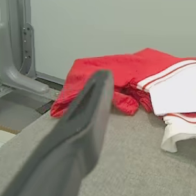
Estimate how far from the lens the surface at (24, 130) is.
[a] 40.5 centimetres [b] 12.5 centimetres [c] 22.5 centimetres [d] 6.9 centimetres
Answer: a
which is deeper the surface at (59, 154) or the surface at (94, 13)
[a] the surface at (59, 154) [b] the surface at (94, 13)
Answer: b
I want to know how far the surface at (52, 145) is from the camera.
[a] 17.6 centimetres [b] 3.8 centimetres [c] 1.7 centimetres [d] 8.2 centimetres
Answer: d
